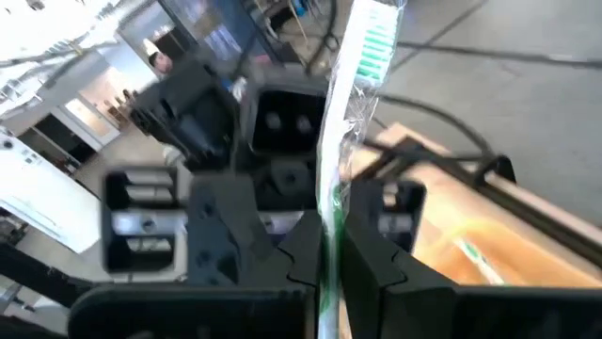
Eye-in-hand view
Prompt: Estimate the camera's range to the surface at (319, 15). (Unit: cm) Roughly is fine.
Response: About 435 cm from the camera.

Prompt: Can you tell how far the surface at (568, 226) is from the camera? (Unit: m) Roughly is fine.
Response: It's 0.40 m away.

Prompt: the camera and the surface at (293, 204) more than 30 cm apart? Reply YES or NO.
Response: NO

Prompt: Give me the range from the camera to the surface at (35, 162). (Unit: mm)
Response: Depth: 3210 mm.

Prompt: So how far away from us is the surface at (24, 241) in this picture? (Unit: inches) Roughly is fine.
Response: 173 in from the camera.

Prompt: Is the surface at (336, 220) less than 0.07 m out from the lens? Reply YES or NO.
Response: NO

